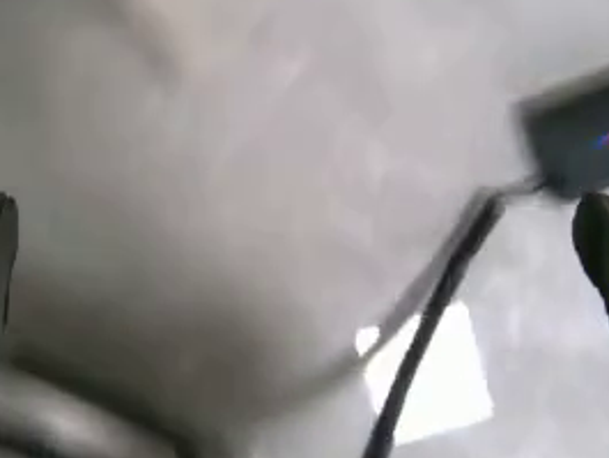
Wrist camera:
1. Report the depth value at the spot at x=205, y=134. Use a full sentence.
The spot at x=205, y=134 appears at a camera distance of 0.817 m.
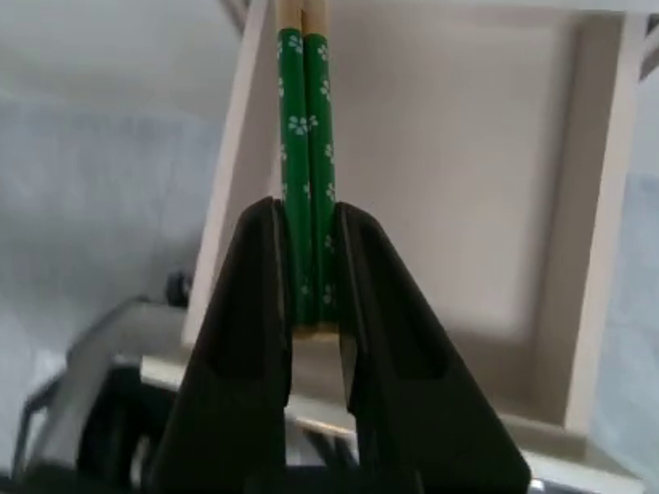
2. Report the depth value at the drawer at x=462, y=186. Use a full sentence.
The drawer at x=462, y=186 appears at a camera distance of 0.657 m.
